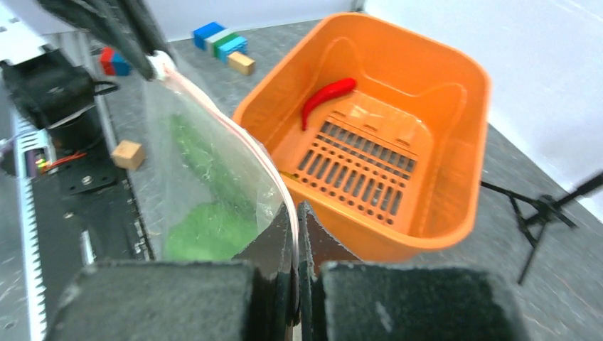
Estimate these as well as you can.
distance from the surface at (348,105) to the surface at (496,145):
32.3 cm
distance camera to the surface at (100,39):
18.0 cm
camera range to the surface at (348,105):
59.3 cm
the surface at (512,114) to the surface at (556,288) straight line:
36.2 cm
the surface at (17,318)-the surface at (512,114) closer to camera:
the surface at (17,318)
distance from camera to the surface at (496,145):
63.0 cm
